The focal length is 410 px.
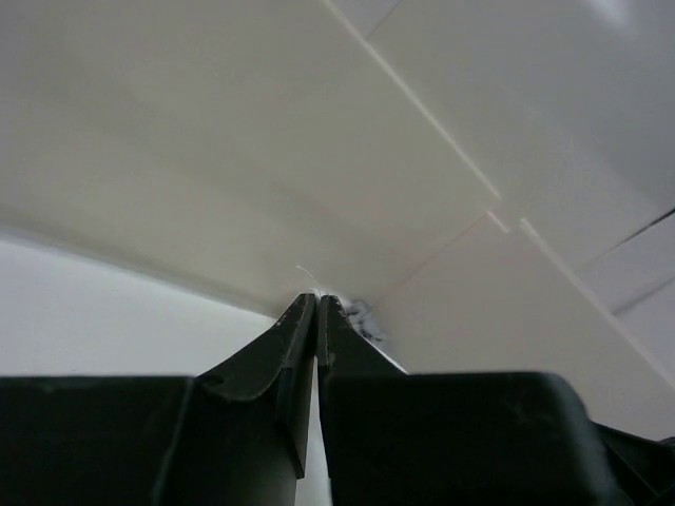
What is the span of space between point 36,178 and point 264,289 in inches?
18.55

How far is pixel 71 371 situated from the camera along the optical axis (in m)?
0.536

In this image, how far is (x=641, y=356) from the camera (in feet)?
2.261

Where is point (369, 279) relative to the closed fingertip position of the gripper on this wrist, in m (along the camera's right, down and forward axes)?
(0.104, 0.036, 0.871)

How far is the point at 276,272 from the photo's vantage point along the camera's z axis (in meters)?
0.883

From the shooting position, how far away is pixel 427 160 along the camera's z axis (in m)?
0.787

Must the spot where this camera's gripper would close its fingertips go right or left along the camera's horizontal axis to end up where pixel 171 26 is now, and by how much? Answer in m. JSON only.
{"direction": "left", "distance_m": 0.184}

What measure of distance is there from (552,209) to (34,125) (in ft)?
3.598

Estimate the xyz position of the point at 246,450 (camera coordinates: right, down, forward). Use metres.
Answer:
(-0.011, 0.025, 0.053)

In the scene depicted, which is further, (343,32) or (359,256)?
(359,256)

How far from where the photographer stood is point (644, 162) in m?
1.055

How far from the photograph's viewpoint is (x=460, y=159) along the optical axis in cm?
81.7

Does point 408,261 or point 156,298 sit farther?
point 408,261

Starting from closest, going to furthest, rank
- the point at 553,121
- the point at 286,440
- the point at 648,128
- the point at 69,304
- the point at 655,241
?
the point at 286,440, the point at 69,304, the point at 553,121, the point at 648,128, the point at 655,241

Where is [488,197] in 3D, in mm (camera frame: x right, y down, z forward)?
(364, -140, 936)

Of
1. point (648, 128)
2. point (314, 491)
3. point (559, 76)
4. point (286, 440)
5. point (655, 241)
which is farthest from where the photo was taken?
point (655, 241)

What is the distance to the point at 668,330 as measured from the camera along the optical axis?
4.800 feet

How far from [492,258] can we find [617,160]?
0.435 metres

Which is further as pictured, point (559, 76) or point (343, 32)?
point (559, 76)

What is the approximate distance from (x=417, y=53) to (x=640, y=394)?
665 millimetres

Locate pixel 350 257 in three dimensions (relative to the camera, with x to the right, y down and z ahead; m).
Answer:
(0.047, -0.002, 0.931)

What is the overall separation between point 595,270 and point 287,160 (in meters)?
1.181

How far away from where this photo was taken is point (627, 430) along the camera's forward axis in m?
0.673

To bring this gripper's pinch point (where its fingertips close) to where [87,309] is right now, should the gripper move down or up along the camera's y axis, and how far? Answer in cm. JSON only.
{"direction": "down", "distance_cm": 6.0}

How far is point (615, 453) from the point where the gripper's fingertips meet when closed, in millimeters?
331

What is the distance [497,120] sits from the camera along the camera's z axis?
0.785 m

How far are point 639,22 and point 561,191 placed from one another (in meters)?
0.380
